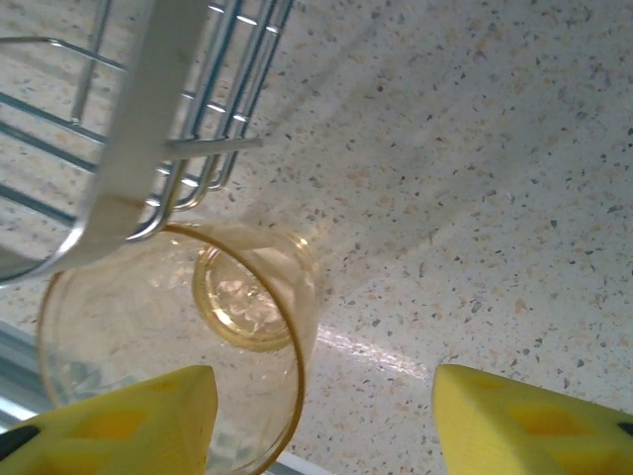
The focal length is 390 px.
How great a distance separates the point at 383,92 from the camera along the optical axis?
0.15 metres

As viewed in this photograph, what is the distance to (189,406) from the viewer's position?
0.253 ft

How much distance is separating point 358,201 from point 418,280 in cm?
4.1

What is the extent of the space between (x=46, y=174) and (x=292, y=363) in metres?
0.15

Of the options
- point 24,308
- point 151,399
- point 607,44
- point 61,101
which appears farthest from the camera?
point 24,308

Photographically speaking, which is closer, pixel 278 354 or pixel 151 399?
pixel 151 399

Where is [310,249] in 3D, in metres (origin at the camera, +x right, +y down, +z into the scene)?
(-0.003, 0.004, 0.165)

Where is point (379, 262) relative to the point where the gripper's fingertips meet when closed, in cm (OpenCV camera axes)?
(2.4, -2.6, 6.8)

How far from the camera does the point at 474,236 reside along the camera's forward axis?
153 millimetres

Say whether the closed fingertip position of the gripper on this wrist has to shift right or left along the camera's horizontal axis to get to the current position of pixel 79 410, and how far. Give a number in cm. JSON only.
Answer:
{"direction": "left", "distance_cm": 4.5}

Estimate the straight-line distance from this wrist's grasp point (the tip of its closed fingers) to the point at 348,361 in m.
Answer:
0.08

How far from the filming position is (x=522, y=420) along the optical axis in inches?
2.75

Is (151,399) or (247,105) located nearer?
(151,399)

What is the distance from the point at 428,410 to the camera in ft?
0.55

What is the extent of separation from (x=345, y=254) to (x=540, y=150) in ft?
0.28

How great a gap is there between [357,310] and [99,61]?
6.12 inches

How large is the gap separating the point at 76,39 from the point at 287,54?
0.314 ft

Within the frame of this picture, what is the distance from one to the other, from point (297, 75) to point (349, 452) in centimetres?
16.7

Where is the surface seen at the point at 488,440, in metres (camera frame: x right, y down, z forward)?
(0.029, 0.034, 0.065)

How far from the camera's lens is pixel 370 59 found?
0.15 m

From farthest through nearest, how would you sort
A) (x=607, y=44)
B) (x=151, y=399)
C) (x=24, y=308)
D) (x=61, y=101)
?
(x=24, y=308)
(x=61, y=101)
(x=607, y=44)
(x=151, y=399)

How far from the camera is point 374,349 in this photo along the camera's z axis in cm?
16.8

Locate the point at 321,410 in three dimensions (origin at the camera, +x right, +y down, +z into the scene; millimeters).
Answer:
(2, 77, 177)

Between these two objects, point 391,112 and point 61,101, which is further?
point 61,101

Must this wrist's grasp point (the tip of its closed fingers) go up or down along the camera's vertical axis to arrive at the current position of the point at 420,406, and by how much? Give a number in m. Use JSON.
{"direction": "down", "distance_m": 0.037}

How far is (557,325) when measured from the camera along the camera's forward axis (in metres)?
0.15

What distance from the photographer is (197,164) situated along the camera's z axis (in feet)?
0.55
